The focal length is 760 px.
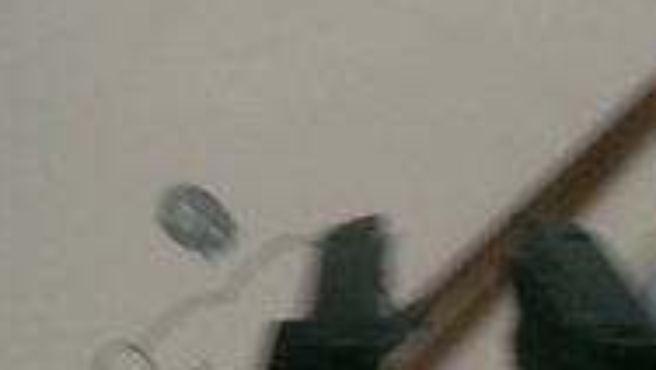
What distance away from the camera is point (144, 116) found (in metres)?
0.271

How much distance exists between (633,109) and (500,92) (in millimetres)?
40

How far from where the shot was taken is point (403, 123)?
23.8cm

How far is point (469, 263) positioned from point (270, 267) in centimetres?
5.7

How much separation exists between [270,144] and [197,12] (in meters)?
0.079

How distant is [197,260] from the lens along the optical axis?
0.228m

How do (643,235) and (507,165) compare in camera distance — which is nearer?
(643,235)

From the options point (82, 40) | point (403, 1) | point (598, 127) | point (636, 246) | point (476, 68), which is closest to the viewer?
point (636, 246)

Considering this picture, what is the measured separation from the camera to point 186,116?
0.265 m

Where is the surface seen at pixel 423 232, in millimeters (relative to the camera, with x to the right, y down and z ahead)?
(28, 14, 213)

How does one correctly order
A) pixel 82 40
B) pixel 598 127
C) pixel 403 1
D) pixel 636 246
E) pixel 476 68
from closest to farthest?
1. pixel 636 246
2. pixel 598 127
3. pixel 476 68
4. pixel 403 1
5. pixel 82 40

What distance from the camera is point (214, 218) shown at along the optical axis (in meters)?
0.235

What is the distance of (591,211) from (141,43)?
179 millimetres

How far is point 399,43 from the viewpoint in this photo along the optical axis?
0.260 meters

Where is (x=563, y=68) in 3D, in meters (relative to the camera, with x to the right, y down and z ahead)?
(0.074, -0.036, 0.235)

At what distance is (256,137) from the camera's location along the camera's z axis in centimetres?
25.1

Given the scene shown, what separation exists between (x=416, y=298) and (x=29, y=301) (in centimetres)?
11.9

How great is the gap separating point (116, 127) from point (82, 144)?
13 mm

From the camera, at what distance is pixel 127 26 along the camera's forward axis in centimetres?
30.4

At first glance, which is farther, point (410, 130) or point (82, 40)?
point (82, 40)

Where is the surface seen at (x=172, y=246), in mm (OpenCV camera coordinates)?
(-47, 19, 234)

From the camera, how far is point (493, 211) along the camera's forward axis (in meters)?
0.211
